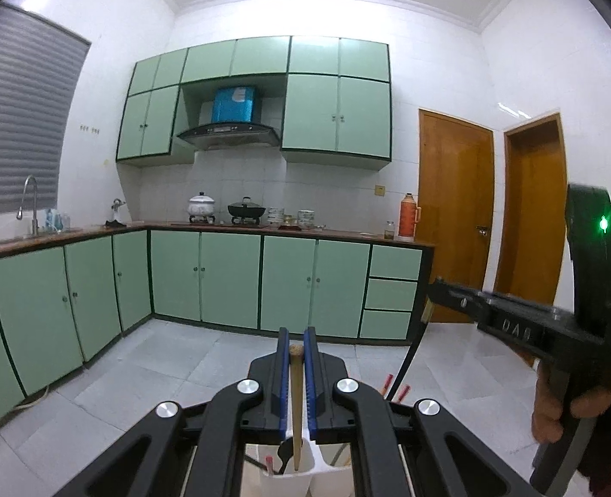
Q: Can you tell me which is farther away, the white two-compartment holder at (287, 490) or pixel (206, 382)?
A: pixel (206, 382)
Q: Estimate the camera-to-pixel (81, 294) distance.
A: about 1.1m
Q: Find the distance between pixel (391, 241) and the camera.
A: about 1.7m
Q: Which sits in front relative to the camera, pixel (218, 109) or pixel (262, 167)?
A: pixel (218, 109)
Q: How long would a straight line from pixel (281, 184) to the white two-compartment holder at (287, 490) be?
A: about 2.2m
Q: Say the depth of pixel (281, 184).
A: about 2.3m
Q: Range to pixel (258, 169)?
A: about 2.3m
